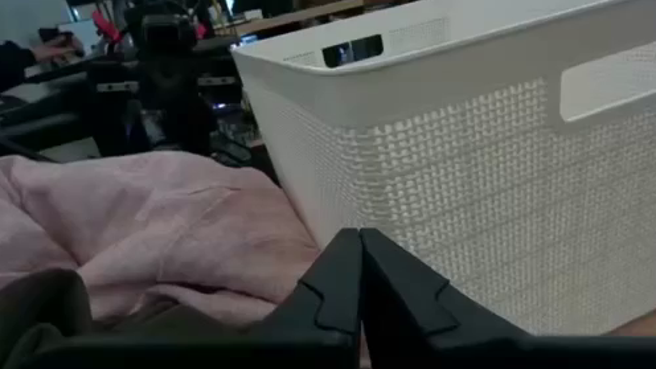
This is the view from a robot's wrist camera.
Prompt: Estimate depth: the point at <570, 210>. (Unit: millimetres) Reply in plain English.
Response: Looking through the camera, the point at <570, 210> is about 224 mm away.

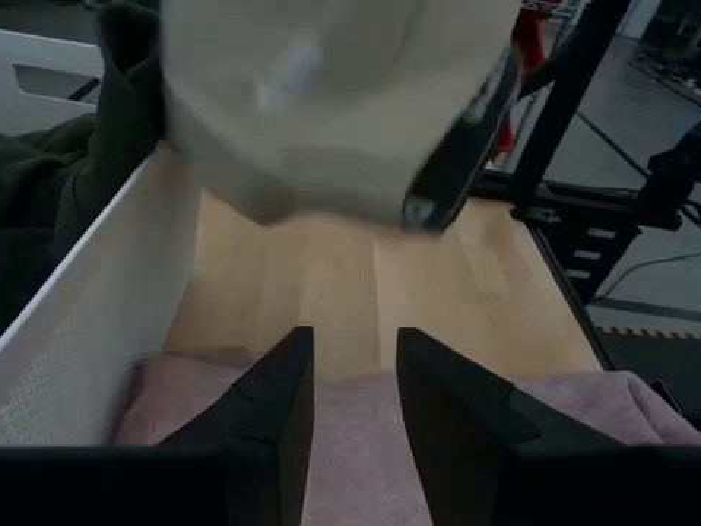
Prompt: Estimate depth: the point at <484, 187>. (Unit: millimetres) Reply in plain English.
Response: Looking through the camera, the point at <484, 187> is about 816 mm away.

